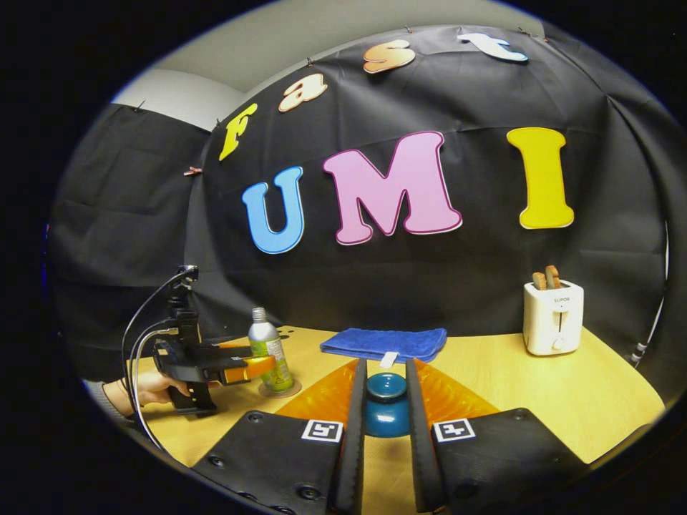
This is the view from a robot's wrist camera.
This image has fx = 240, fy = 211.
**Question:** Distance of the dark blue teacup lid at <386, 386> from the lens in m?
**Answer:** 0.102 m or so.

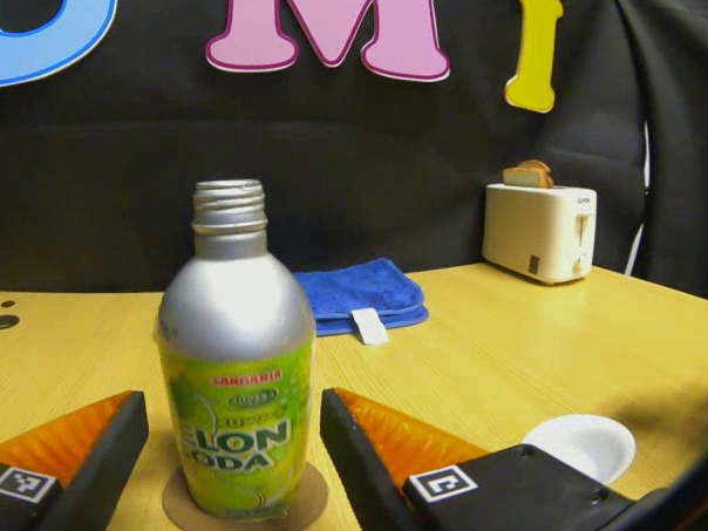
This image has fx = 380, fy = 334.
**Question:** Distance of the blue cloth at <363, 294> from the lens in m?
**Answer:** 0.431 m or so.

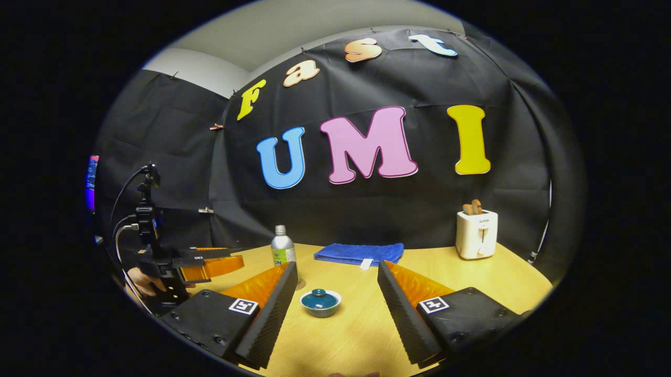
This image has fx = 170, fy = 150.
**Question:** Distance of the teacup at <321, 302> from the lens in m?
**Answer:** 0.244 m or so.

